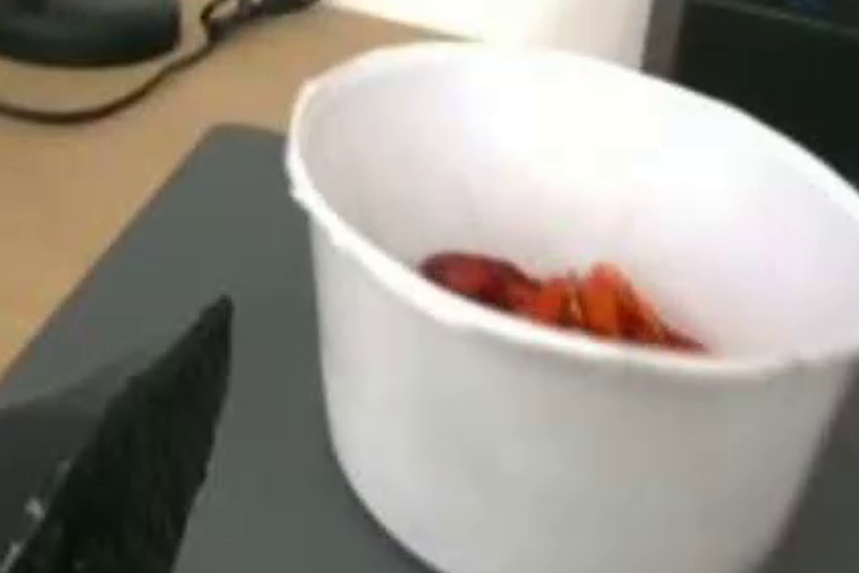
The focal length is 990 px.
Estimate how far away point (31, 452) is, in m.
0.092
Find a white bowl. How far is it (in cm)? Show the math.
Position in the image: (581, 478)
Endpoints: (289, 170), (812, 467)
Span in the image = √((812 - 289)² + (467 - 170)²) = 601 px
Actual span ≈ 19.6 cm
Depth = focal length × actual span / span in the image = 990 × 19.6 / 601 = 32.3 cm
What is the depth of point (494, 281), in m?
0.444
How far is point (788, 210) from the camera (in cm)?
42.6
